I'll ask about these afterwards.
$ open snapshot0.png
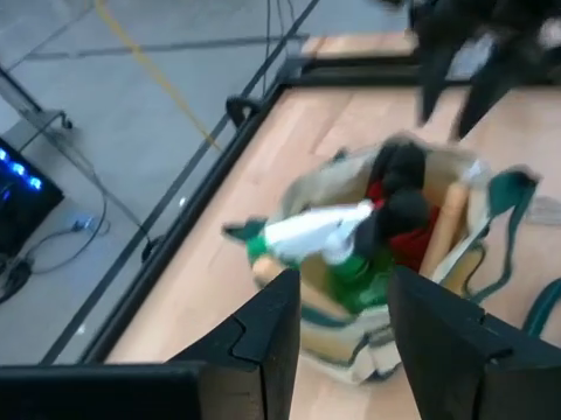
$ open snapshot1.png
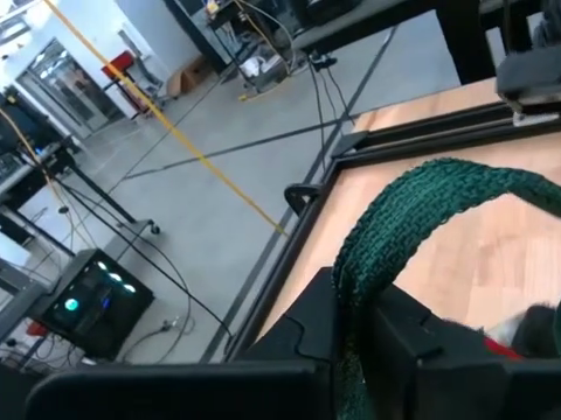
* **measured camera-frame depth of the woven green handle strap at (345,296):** 3.5 inches
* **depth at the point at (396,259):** 3.4 inches
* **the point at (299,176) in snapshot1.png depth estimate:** 100.5 inches
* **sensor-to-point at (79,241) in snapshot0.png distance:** 78.9 inches
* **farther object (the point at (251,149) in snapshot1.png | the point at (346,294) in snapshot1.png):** The point at (251,149) in snapshot1.png
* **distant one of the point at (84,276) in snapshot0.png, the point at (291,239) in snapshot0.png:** The point at (84,276) in snapshot0.png
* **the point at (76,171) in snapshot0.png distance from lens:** 97.3 inches
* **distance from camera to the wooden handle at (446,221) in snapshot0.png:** 10.8 inches
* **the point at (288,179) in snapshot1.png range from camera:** 103.2 inches
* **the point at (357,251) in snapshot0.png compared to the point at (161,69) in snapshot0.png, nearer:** The point at (357,251) in snapshot0.png
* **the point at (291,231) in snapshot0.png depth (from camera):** 10.7 inches
